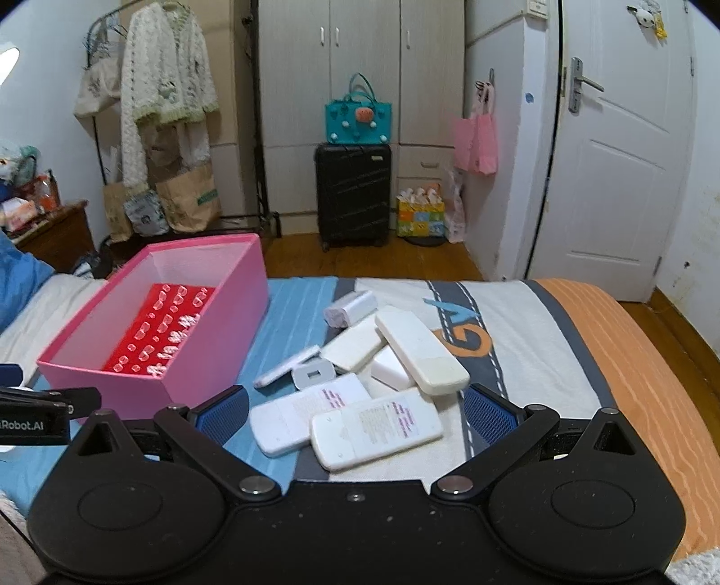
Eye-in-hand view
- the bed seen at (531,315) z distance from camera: 0.453 metres.
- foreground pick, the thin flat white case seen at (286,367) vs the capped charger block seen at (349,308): The thin flat white case.
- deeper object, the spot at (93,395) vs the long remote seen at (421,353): The long remote seen at (421,353).
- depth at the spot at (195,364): 0.270 metres.
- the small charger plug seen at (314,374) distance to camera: 0.334 metres.
